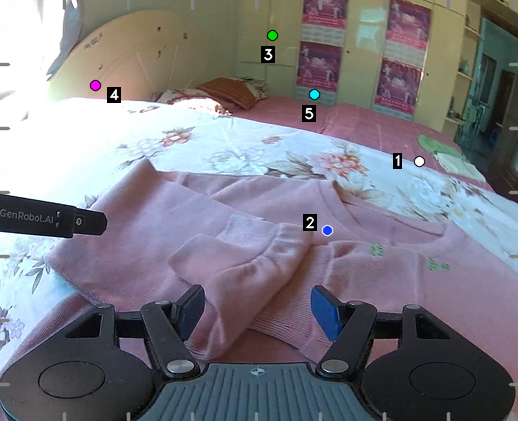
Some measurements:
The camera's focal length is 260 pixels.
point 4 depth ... 942 millimeters
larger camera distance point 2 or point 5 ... Point 5
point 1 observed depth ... 1041 millimeters
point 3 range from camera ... 2061 millimeters
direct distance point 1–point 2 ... 1053 millimeters
